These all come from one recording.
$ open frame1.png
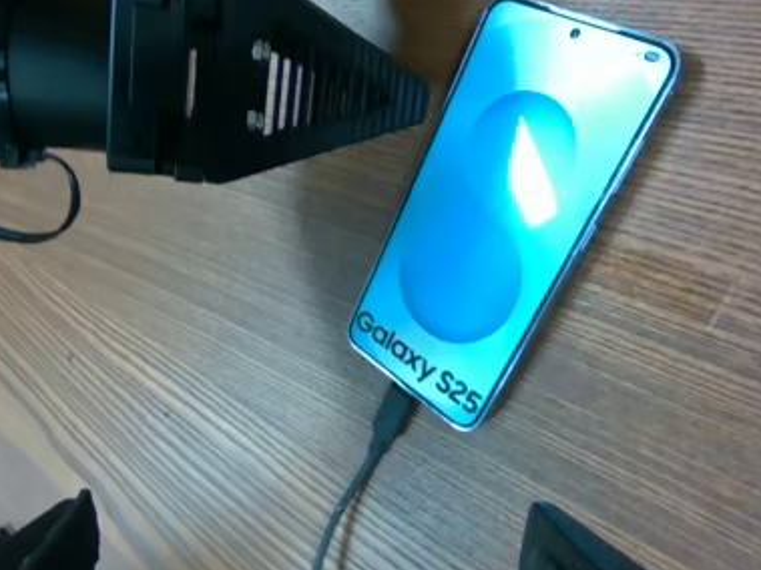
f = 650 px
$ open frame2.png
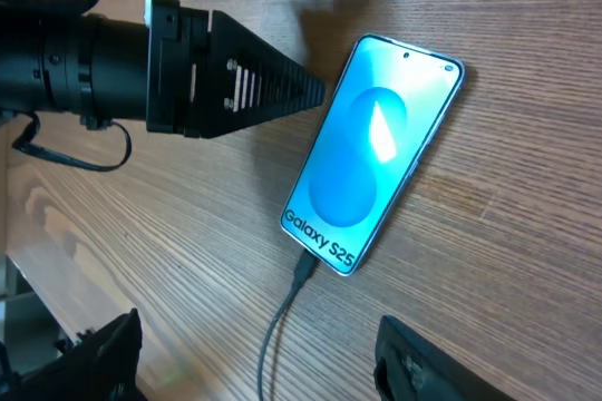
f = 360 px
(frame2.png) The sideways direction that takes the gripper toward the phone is right.
